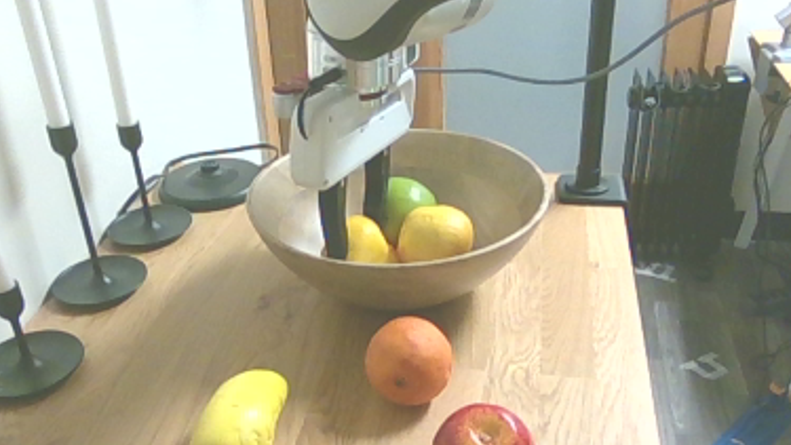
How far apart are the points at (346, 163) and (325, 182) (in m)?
0.04
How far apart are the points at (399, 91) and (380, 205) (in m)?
0.12
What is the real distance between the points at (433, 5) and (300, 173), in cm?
21.3
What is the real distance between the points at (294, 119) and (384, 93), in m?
0.10
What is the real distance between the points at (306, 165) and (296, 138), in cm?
2.5
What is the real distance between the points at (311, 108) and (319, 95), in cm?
1.7
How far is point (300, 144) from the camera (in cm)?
72.2
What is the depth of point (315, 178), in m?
0.73
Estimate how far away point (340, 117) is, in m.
0.73
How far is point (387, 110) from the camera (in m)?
0.82
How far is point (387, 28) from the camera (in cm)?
59.5
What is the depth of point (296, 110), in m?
0.72
